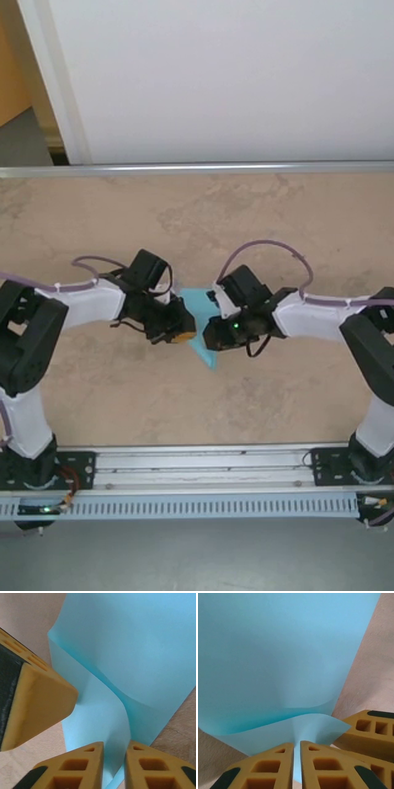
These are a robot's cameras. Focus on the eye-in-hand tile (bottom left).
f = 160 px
- If the hand keeps moving straight where it points, how far until the fingertips are level with the sheet seen at column 159, row 646?
- 17 millimetres
- How far do I need to slide sideways to line up with the sheet seen at column 159, row 646?
1. left 23 millimetres
2. right 23 millimetres
- 2
- In the eye-in-hand camera, how far vertically is the sheet seen at column 159, row 646 from the gripper's approach line?
1. down 55 millimetres
2. up 55 millimetres
- 2
